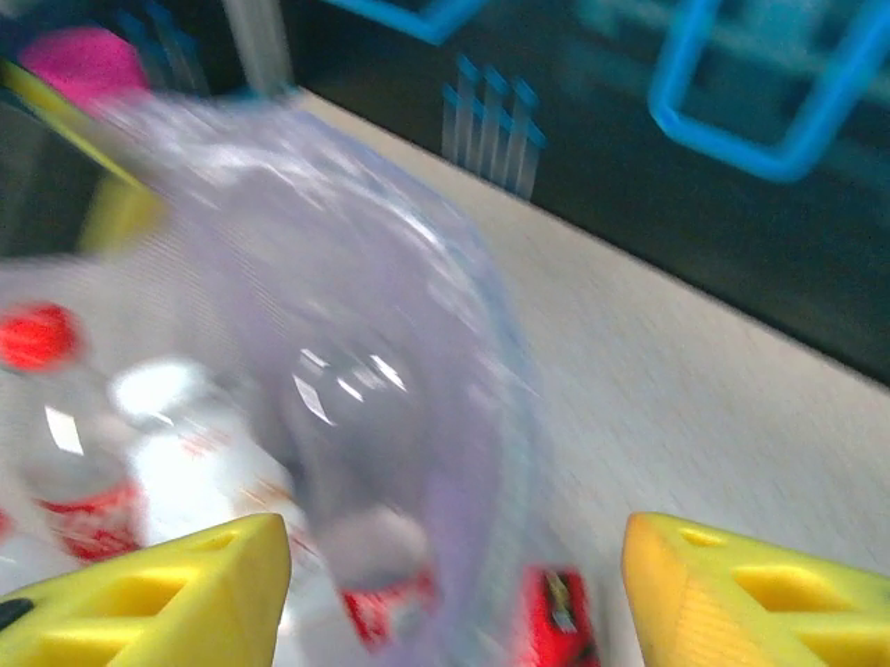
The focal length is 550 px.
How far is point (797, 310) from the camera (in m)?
0.506
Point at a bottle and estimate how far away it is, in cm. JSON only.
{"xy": [73, 431], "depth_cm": 24.9}
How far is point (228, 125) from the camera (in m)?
0.222
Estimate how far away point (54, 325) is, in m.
0.231
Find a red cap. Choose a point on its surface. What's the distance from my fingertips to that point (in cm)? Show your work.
Where the fingertips would meet: pixel (455, 541), depth ≈ 9.3 cm
Red cap: pixel (38, 332), depth ≈ 22.7 cm
Forward = object depth - fingertip depth = 22.7 - 9.3 = 13.4 cm
Right of the fingertips ≈ -17.4 cm
Down from the fingertips ≈ -3.7 cm
Straight-line distance = √(forward² + right² + down²) = √(13.4² + (-17.4)² + (-3.7)²) = 22.3 cm
